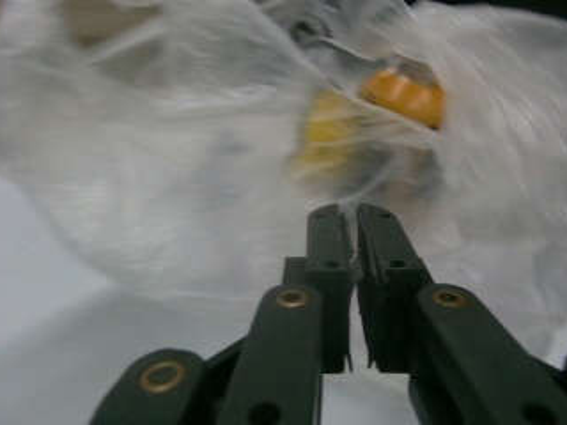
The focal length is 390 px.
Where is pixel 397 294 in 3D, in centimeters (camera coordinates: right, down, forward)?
(2.3, 1.6, 7.5)

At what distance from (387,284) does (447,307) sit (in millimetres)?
13

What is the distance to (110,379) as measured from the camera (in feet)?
0.666

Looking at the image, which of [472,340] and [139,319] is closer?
[472,340]

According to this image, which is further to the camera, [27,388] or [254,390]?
[27,388]

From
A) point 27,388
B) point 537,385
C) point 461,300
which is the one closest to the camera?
point 537,385

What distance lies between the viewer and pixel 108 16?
134.6cm

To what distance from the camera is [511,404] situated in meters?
0.044

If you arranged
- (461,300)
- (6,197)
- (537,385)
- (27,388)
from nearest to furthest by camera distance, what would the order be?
1. (537,385)
2. (461,300)
3. (27,388)
4. (6,197)

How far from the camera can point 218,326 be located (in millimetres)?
237

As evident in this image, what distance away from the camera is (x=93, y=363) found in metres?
0.207

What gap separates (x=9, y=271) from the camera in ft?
0.801

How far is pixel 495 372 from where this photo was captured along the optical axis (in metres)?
0.049

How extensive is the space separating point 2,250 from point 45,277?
37 millimetres

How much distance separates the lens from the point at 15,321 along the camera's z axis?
0.720 ft

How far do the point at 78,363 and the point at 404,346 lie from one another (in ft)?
0.628

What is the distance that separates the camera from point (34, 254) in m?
0.258

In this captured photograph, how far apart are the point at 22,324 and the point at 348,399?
18.3cm

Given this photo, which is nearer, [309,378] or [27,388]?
[309,378]

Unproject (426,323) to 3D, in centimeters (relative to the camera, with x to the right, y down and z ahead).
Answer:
(2.4, 1.9, 6.3)

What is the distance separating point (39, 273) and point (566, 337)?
367 millimetres

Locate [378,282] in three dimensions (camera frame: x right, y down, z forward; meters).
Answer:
(0.019, 0.014, 0.077)
